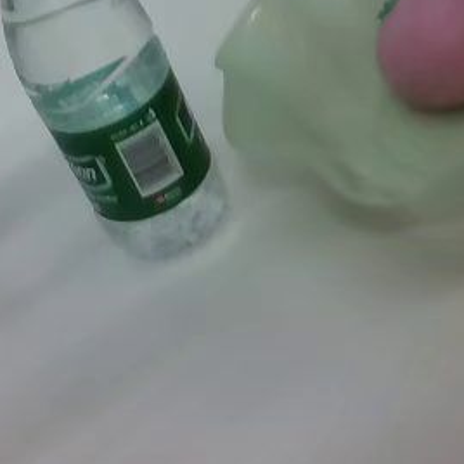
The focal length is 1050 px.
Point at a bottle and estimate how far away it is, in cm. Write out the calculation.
Location: (97, 103)
Opposite edges: (29, 100), (156, 36)
Apparent size = √((156 − 29)² + (100 − 36)²) = 142 px
Physical size ≈ 5.8 cm
Distance from the camera = focal length × physical size / apparent size = 1050 × 5.8 / 142 = 42.9 cm
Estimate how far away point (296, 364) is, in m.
0.398
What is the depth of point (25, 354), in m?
0.454
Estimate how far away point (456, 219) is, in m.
0.431
